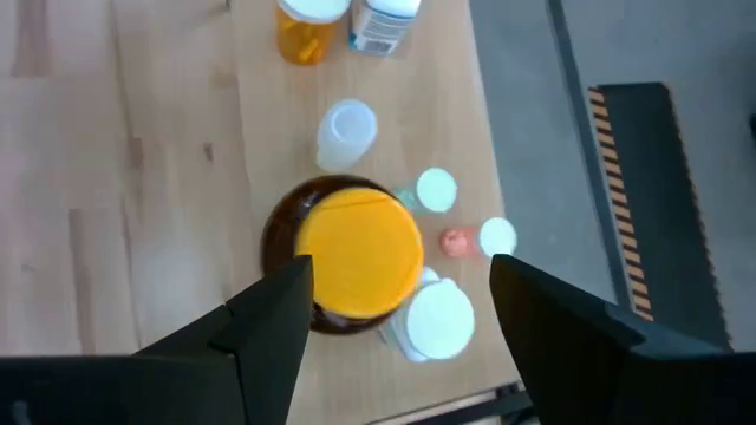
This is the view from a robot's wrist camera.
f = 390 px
Question: how much distance between gripper fingers and the yellow cap
No need to be exact.
Answer: 4 cm

